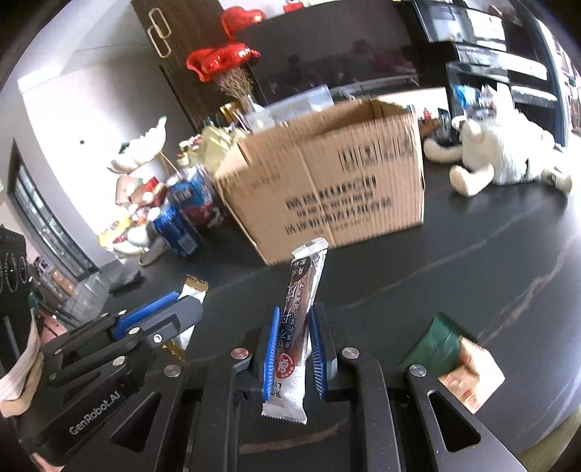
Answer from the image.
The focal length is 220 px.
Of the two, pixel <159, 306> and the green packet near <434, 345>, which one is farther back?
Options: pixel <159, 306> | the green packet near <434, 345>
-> the green packet near <434, 345>
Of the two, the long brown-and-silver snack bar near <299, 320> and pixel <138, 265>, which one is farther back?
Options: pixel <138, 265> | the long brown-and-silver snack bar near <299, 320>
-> pixel <138, 265>
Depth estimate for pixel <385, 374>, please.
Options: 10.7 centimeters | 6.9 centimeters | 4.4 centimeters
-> 6.9 centimeters
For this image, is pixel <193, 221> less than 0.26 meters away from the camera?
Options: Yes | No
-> No
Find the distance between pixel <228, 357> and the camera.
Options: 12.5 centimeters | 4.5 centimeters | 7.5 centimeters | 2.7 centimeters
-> 7.5 centimeters
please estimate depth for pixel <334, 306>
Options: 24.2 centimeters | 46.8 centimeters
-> 24.2 centimeters
